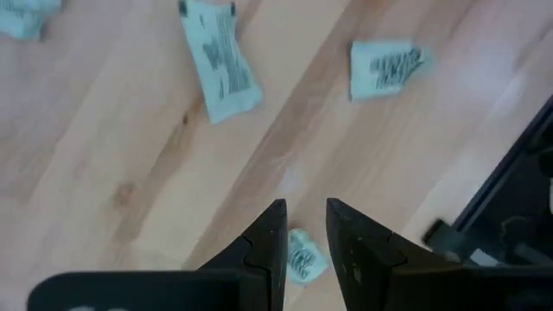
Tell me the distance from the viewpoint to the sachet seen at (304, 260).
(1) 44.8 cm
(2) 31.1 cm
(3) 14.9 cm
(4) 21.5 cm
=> 4
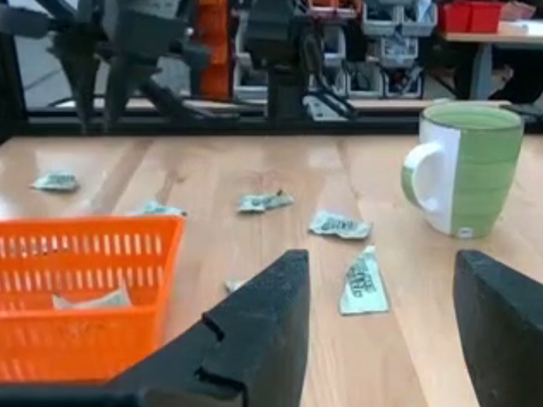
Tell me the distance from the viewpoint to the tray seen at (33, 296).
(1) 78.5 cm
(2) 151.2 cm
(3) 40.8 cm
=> 3
